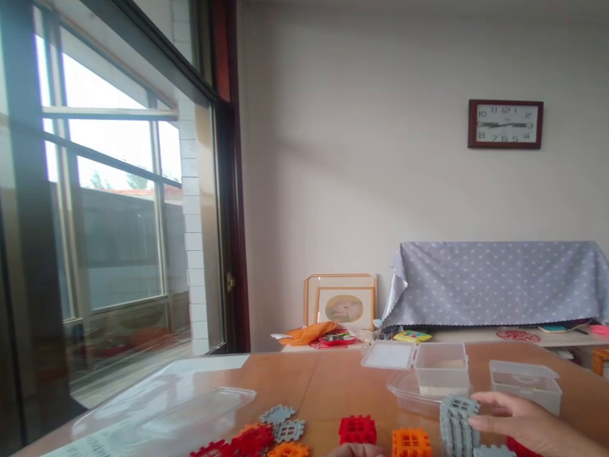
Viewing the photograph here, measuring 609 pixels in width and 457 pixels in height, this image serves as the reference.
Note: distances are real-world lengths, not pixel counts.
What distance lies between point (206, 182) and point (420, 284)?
4.695 ft

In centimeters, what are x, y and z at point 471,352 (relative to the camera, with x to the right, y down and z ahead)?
(40.9, 40.9, 51.7)

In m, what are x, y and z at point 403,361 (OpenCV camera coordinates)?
(0.195, 0.360, 0.458)

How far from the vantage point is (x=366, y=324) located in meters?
1.555

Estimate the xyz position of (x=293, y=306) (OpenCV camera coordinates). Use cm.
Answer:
(-7.6, 75.8, 193.1)

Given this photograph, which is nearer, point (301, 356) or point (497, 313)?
point (301, 356)

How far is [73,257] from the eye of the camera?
2.981 m

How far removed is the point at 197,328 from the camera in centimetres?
176.2

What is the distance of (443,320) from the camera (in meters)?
1.361

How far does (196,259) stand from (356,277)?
979 mm

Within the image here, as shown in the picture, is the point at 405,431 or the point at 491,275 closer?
the point at 405,431

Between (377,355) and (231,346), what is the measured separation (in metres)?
1.476

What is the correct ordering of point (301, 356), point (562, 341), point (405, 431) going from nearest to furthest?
point (405, 431) → point (301, 356) → point (562, 341)

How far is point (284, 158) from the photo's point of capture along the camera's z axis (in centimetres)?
203.0

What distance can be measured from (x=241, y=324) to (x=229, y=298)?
0.255 meters

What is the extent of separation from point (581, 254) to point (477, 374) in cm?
161.5

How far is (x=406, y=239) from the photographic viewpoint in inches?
75.76

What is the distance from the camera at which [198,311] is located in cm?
179.0

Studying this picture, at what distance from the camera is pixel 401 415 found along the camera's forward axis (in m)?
0.441

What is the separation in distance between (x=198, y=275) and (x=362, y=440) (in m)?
1.627

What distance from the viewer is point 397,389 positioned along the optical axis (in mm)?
450

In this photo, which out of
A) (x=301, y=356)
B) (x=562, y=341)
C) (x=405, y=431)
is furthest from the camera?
(x=562, y=341)
